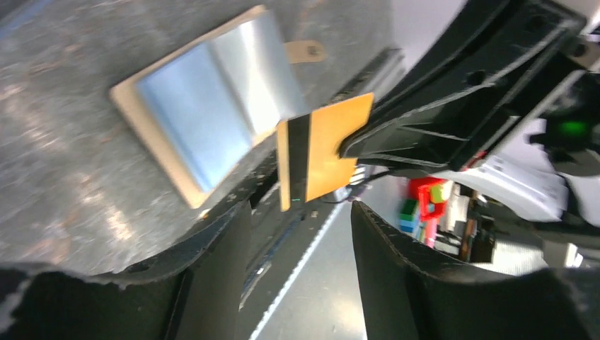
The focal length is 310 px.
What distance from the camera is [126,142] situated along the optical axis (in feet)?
0.639

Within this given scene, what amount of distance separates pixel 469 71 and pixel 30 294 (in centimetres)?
18.5

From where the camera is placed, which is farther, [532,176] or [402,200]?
[402,200]

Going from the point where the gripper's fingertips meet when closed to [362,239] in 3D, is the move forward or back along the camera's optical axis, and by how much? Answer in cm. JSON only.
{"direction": "back", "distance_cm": 3.4}

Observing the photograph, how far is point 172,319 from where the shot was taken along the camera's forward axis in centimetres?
5.8

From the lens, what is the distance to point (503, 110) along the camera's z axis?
6.87 inches

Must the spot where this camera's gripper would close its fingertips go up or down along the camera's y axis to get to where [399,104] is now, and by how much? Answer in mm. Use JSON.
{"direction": "up", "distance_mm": 56}

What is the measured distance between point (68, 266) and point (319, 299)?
1.120 ft

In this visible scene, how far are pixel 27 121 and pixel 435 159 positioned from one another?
0.762 ft

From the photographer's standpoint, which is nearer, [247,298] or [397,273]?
[397,273]

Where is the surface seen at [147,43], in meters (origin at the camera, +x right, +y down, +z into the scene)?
(-0.103, -0.084, 0.200)

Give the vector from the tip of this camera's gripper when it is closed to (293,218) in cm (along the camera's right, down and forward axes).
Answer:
(-1.1, 3.8, 21.6)

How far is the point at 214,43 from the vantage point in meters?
0.241

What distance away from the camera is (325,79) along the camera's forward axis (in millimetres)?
395

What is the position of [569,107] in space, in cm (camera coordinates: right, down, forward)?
(17.3, -4.2, 19.8)

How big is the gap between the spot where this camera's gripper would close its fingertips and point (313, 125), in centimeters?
4.2

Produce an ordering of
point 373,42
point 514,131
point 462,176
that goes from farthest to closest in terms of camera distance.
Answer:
point 373,42, point 462,176, point 514,131

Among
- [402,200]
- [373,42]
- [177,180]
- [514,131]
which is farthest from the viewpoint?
[402,200]

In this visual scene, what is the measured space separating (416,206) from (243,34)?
646 mm

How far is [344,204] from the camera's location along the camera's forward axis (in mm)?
486

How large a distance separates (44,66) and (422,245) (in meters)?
0.197

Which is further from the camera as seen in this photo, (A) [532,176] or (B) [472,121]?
(A) [532,176]

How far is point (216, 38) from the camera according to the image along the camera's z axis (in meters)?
0.241

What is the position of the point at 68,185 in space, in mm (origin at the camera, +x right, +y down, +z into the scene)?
(-133, 8, 171)

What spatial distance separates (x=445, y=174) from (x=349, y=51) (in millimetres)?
218

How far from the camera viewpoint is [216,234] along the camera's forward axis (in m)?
0.100

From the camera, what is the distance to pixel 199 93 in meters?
0.226
